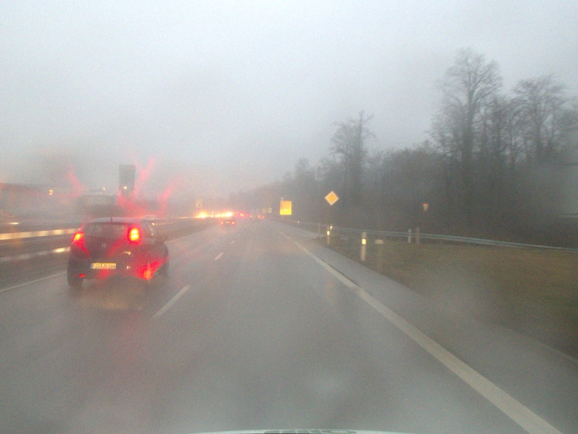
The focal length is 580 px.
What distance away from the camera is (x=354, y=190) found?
1303 inches

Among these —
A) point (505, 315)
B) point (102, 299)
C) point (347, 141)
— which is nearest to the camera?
point (505, 315)

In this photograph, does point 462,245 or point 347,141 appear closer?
point 462,245

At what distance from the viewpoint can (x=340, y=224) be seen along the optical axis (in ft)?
109

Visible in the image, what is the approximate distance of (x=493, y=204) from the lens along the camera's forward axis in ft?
34.8

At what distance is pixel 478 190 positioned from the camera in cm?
1063

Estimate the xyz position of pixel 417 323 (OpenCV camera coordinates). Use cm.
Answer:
(185, 146, 842)

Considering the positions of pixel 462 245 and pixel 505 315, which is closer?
pixel 505 315

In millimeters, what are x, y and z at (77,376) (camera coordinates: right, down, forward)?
(-2038, 1464, 5610)

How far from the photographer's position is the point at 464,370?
6020 millimetres

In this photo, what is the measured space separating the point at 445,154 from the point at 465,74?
1448 millimetres

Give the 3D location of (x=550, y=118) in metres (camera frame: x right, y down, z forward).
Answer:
(4.51, -1.61, 10.14)

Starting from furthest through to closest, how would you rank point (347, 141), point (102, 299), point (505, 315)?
point (347, 141) → point (102, 299) → point (505, 315)

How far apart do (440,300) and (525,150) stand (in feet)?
10.0

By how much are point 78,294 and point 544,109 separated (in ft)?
28.7

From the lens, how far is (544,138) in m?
10.2

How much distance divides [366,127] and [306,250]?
24.3ft

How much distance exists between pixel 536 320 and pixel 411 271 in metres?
8.93

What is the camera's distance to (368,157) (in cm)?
3286

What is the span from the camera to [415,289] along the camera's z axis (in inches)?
512

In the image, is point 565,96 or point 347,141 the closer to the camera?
point 565,96

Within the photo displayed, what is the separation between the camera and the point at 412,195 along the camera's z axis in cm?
4227

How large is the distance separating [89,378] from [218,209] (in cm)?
6207
